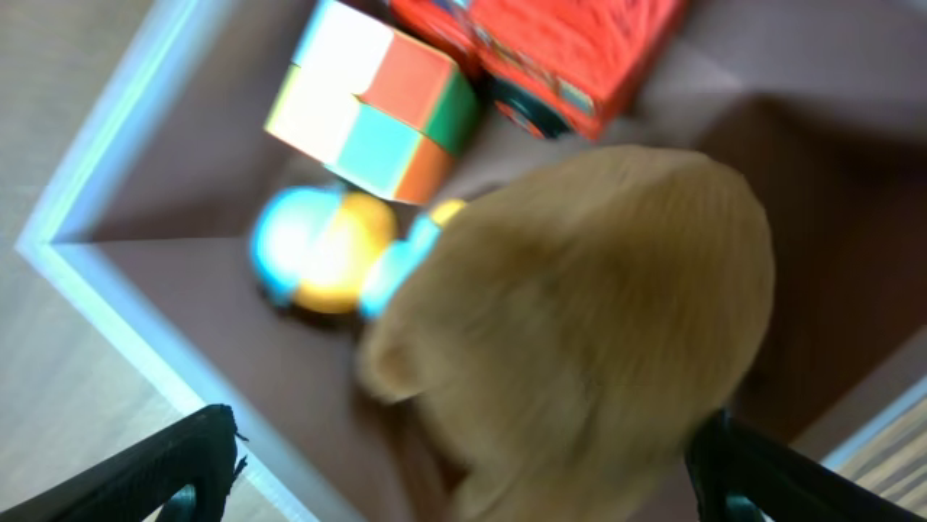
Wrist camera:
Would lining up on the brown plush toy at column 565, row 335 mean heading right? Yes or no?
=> yes
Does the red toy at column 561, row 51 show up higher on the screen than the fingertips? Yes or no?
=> yes
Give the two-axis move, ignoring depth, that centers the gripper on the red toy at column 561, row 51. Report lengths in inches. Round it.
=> right by 1 inch, up by 3 inches
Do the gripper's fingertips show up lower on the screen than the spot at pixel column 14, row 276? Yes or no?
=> yes
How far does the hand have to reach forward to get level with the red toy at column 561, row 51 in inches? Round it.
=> approximately 3 inches
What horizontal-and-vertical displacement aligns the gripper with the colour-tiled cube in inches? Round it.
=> left by 1 inch, up by 2 inches
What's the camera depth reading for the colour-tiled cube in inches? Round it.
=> approximately 6 inches
